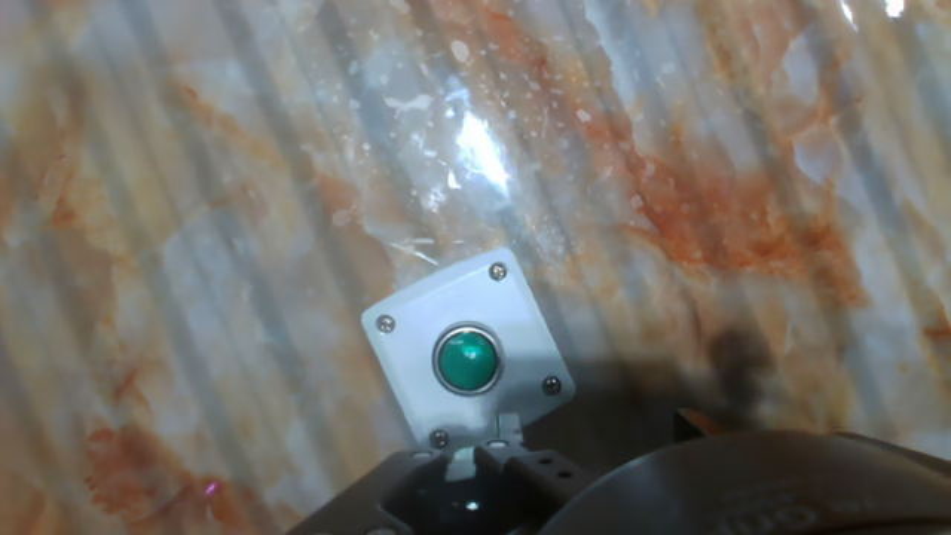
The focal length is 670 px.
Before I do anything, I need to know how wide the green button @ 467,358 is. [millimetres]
25 millimetres
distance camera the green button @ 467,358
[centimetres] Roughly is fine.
27 centimetres
